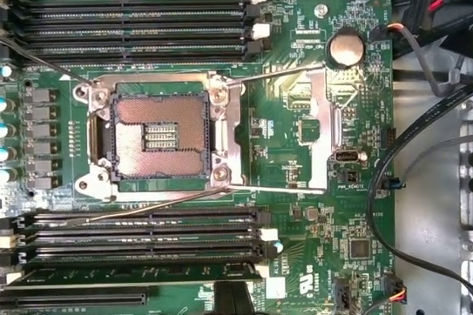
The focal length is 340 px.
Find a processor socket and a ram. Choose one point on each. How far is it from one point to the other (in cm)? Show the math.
Processor socket: at (158, 133), depth ≈ 20.7 cm
Ram: at (135, 274), depth ≈ 19.0 cm
Difference in the image plane ≈ 8.1 cm
Depth difference = 20.7 − 19.0 = 1.7 cm
Distance = √(difference in the image plane² + depth difference²) = √(8.1² + 1.7²) = 8.3 cm
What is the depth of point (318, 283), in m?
0.212
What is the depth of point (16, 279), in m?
0.186
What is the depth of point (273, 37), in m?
0.208
